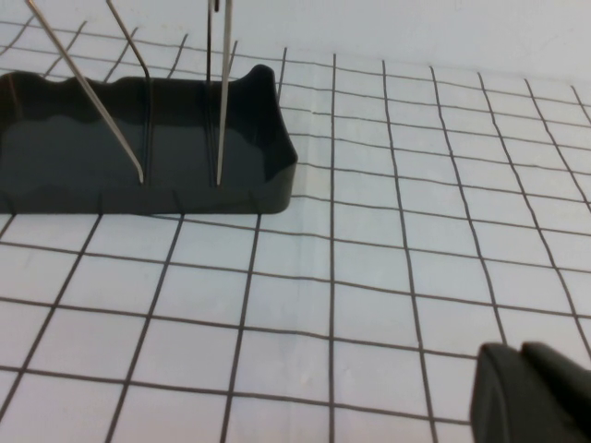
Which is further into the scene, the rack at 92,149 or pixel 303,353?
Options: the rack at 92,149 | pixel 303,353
the rack at 92,149
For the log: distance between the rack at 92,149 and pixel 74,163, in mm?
21 millimetres.
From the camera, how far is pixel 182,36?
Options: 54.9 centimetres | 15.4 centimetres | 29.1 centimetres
54.9 centimetres
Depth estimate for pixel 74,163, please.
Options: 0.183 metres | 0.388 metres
0.388 metres
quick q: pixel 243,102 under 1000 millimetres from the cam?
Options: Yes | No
Yes
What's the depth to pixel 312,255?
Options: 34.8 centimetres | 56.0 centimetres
34.8 centimetres
